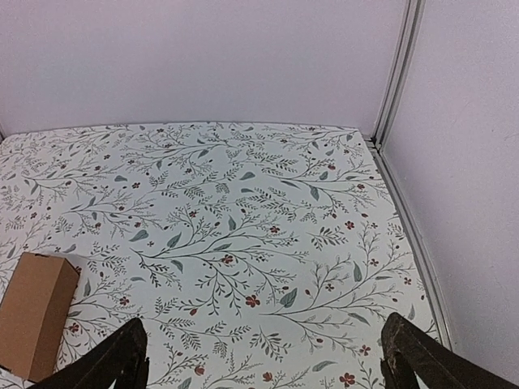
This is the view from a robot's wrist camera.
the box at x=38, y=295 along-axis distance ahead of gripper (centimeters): 12.7
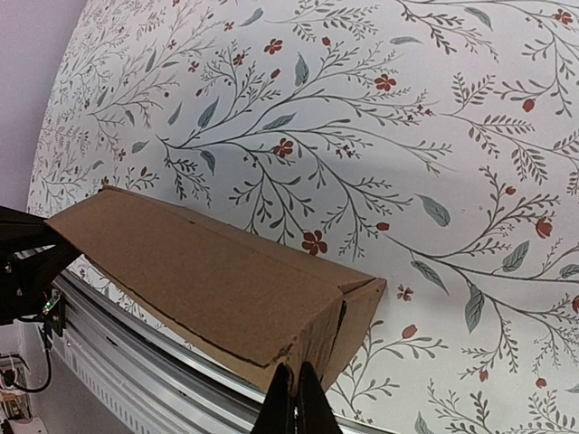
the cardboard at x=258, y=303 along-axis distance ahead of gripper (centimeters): 2.0
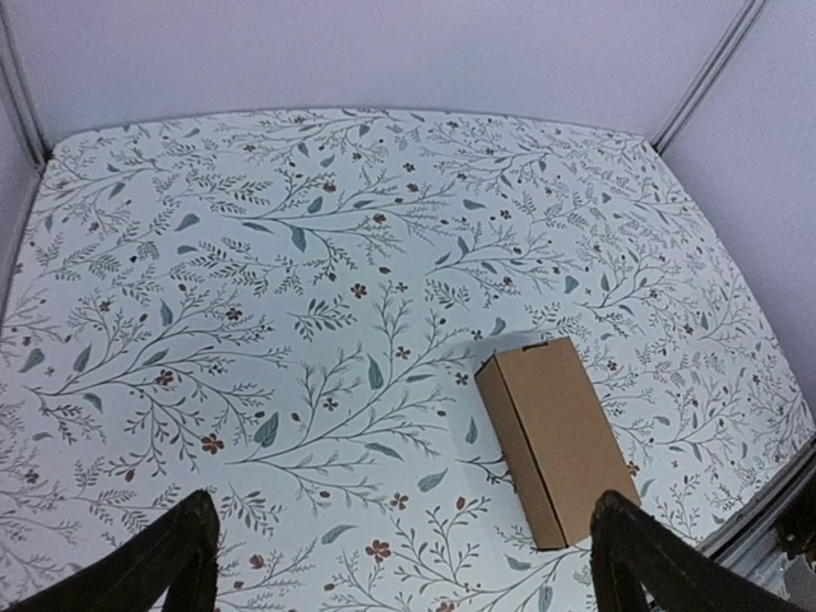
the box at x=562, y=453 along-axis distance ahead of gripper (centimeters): 19.1
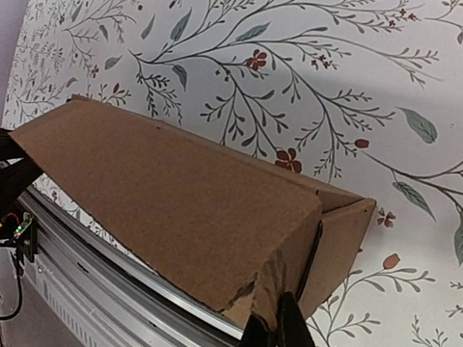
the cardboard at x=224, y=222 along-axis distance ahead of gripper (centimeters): 1.7
